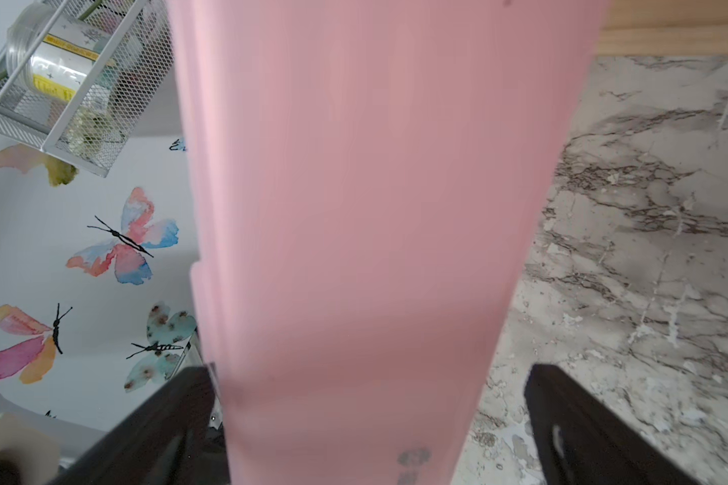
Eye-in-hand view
Distance between end-effector fingertips and the pink case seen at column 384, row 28 (m)? Number only. 0.086
